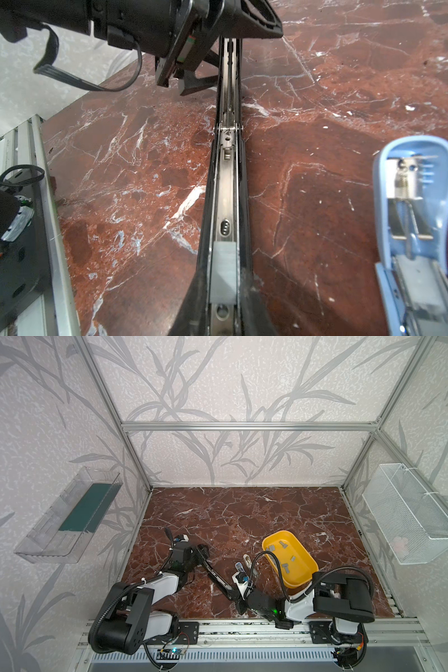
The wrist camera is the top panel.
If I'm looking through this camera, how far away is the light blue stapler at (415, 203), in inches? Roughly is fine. About 4 in.
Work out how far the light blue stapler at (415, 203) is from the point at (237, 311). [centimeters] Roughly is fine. About 10 cm.
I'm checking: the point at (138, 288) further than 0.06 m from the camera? Yes.
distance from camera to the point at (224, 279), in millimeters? About 83 mm.
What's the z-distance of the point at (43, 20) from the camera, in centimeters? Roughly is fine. About 12 cm.
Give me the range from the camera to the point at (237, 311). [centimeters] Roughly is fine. About 7 cm.
